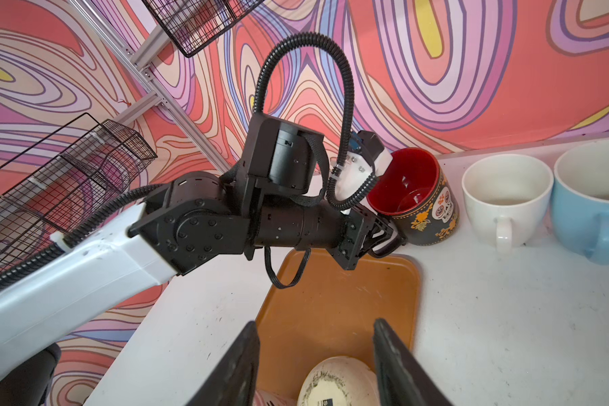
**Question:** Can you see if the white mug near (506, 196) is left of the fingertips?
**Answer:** Nope.

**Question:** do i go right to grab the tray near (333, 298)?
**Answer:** Yep.

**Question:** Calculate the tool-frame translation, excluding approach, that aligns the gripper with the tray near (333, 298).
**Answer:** Right 4.1cm / down 22.1cm.

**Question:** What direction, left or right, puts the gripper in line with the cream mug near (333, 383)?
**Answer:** Right.

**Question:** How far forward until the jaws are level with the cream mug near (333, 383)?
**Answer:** 6.4cm.

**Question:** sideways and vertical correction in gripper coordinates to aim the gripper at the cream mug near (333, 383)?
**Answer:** Right 2.4cm / down 16.5cm.

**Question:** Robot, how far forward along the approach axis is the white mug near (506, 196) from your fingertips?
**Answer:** 21.7cm.

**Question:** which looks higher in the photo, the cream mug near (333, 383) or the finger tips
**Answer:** The finger tips.

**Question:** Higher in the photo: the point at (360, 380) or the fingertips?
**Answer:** The fingertips.

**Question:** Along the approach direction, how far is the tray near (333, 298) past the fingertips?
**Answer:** 21.1cm.

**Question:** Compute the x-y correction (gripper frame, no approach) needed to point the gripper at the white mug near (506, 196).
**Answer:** Right 27.2cm / down 4.6cm.

